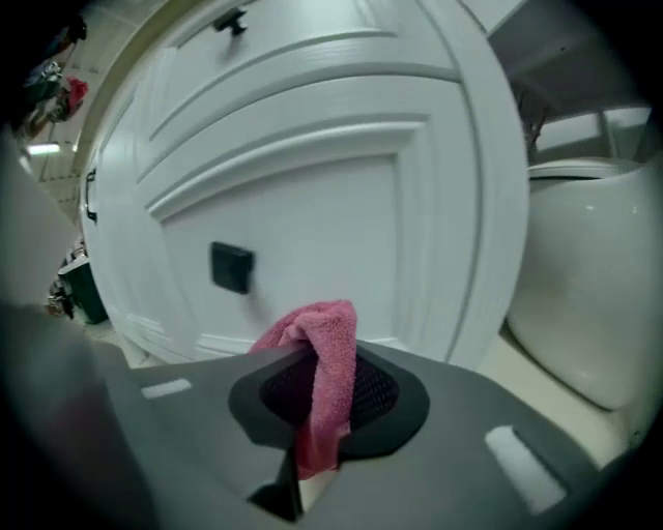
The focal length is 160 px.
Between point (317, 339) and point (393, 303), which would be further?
point (393, 303)

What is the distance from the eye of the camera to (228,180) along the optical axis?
0.084 metres

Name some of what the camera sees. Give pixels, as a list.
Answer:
- pink cloth (323,367)

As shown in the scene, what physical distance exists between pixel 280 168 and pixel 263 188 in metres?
0.016

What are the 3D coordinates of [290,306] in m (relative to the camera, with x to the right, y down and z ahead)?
(-0.030, 0.032, 0.106)

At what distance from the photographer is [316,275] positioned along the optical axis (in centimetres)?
9.9

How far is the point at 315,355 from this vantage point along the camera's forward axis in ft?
0.279

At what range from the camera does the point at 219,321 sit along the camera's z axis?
11.7 centimetres

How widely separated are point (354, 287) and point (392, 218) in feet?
0.160

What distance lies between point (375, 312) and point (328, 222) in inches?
2.70

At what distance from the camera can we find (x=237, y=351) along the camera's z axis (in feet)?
0.379

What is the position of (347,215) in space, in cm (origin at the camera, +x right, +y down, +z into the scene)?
(0.9, -2.7, 8.9)

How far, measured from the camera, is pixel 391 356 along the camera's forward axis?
0.073m

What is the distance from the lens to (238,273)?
3.34 inches

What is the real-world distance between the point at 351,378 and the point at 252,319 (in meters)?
0.085

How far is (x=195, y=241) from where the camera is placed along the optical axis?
97 mm
